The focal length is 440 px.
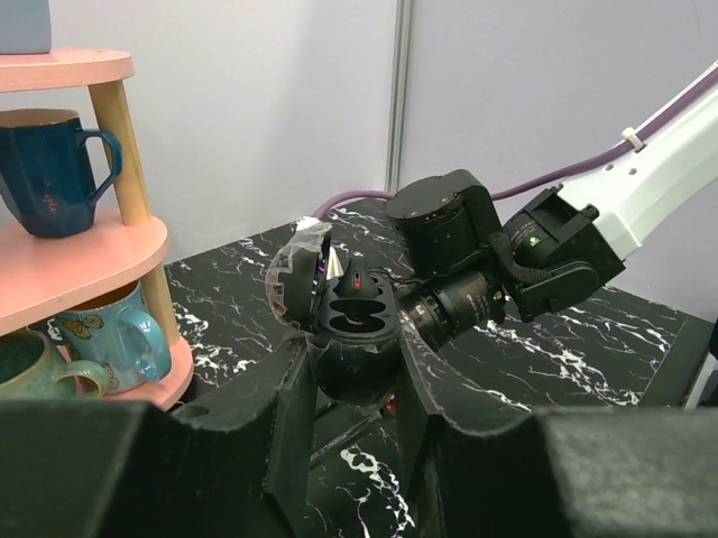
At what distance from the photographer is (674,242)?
28.83 inches

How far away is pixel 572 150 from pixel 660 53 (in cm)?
18.8

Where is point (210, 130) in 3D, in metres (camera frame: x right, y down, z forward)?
(-0.256, -0.243, 0.740)

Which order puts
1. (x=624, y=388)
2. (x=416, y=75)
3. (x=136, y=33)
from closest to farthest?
1. (x=624, y=388)
2. (x=136, y=33)
3. (x=416, y=75)

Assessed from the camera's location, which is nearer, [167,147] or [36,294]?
[36,294]

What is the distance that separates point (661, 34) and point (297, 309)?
0.805 metres

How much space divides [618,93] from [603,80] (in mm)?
35

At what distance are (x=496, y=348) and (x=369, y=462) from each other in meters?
0.260

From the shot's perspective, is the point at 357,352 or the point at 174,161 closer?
the point at 357,352

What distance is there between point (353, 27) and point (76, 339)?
75.8cm

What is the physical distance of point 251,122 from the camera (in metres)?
0.792

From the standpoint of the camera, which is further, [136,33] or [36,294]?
[136,33]

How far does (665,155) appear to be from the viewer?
0.284 meters

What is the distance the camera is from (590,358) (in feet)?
1.963

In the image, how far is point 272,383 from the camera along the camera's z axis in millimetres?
89

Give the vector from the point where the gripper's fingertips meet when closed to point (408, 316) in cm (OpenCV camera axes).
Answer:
(3.7, 1.2, 16.5)

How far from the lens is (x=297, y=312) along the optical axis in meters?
0.112

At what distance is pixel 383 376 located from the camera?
4.53 inches

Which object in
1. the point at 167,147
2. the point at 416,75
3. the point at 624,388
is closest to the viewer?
the point at 624,388

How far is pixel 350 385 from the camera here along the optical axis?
11.3 cm

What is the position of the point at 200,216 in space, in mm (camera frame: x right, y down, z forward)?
(-291, -102, 793)

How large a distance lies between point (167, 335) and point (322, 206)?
51.0cm

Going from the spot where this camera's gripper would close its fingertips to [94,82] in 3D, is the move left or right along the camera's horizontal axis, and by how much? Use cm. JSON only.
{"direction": "left", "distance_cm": 19.8}

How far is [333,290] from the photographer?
0.438ft

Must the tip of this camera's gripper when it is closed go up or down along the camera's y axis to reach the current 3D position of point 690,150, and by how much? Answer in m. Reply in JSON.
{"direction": "up", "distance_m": 0.099}

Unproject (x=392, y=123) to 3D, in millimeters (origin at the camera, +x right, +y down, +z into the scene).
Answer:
(75, -358, 1046)

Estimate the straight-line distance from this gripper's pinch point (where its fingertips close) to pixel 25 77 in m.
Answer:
0.300
